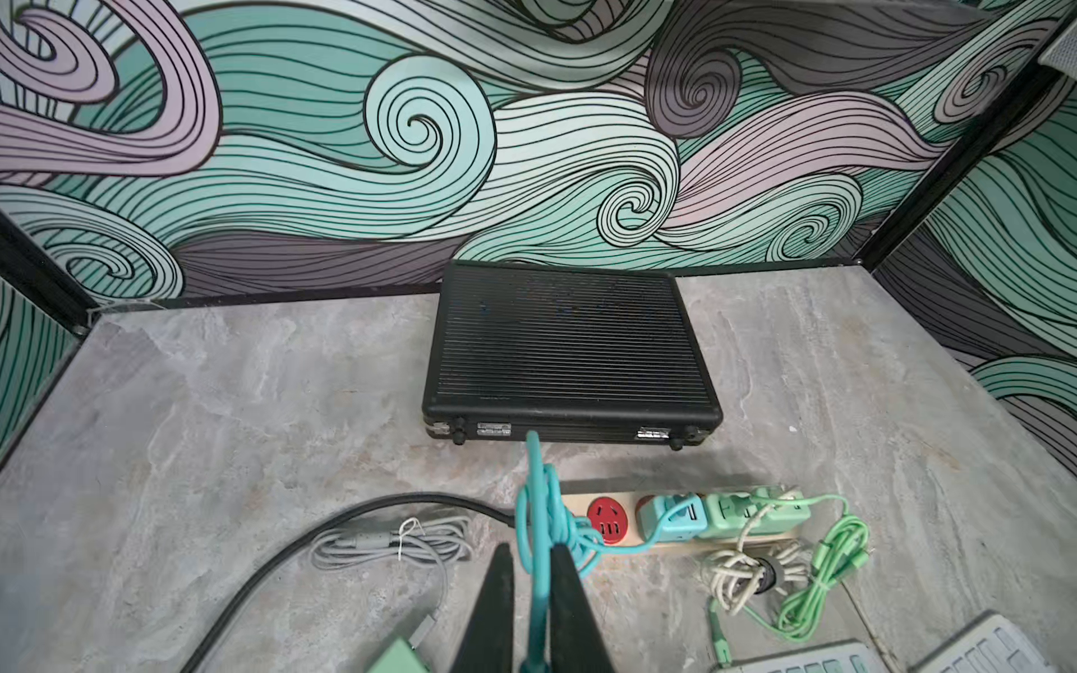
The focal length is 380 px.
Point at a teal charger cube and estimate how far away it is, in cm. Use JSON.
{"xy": [686, 524], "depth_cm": 29.0}
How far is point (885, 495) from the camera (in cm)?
40.5
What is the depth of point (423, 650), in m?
0.294
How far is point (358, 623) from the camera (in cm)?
29.9
